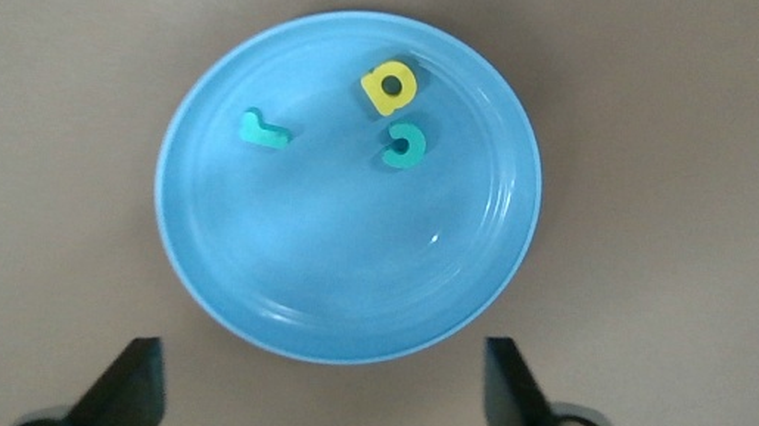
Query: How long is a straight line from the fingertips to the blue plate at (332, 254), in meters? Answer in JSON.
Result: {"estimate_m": 0.154}
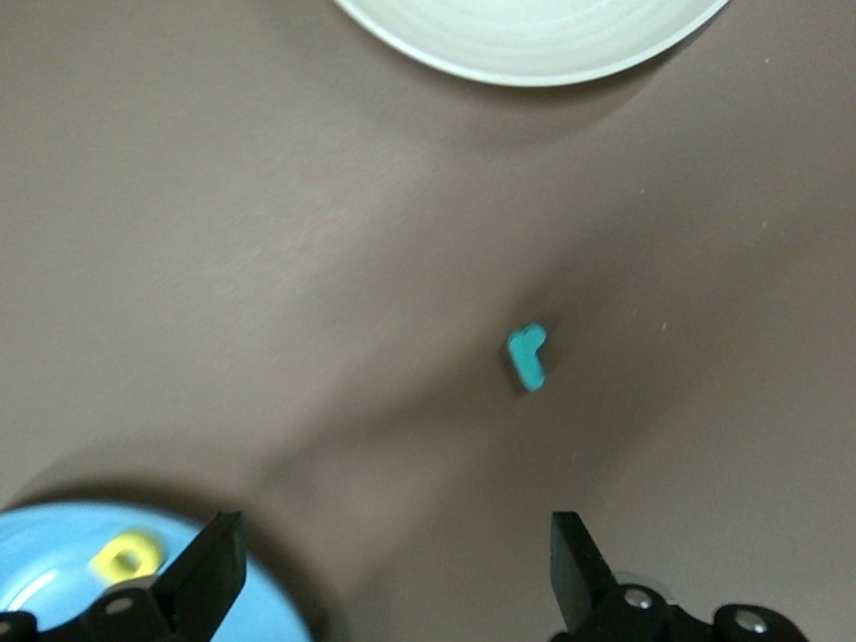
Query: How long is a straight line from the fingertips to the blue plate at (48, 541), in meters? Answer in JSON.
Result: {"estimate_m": 0.170}
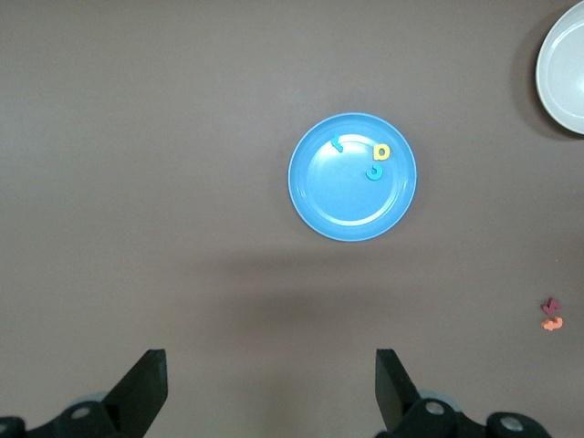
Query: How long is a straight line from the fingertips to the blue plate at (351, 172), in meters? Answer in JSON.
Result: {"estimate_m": 0.433}
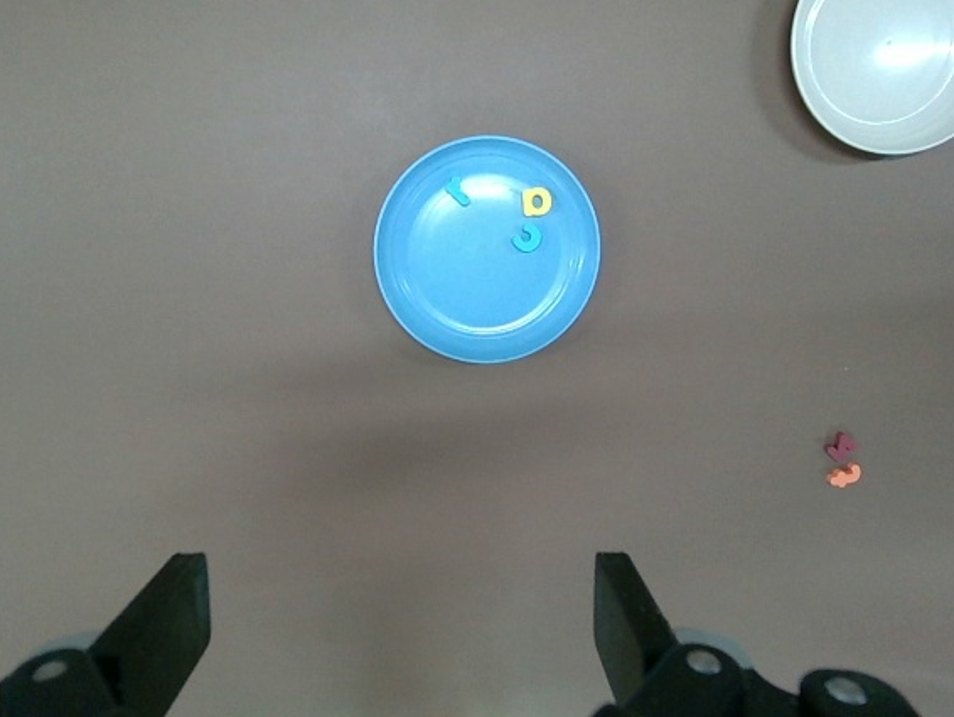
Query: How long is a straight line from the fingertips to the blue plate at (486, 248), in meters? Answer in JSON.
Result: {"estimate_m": 0.441}
